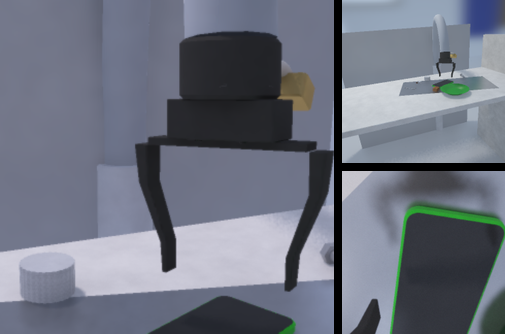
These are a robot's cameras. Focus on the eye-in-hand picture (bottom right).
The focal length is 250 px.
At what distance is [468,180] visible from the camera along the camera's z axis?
162 millimetres

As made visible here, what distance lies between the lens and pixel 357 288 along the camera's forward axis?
0.717ft

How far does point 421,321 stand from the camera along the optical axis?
0.230m

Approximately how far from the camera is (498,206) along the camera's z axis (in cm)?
17.2

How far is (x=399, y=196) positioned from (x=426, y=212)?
22mm

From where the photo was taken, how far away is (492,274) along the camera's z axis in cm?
20.8

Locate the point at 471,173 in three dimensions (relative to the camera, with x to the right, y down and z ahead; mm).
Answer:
(32, -52, 160)

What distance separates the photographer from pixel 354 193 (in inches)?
6.68

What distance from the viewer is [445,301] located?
21.6cm

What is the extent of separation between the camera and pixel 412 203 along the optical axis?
0.567 ft

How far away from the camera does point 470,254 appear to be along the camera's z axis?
7.33 inches

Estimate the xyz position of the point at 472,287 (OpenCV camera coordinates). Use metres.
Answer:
(0.041, 0.030, 0.206)

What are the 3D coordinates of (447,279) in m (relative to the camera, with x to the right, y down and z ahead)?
(0.020, 0.022, 0.201)
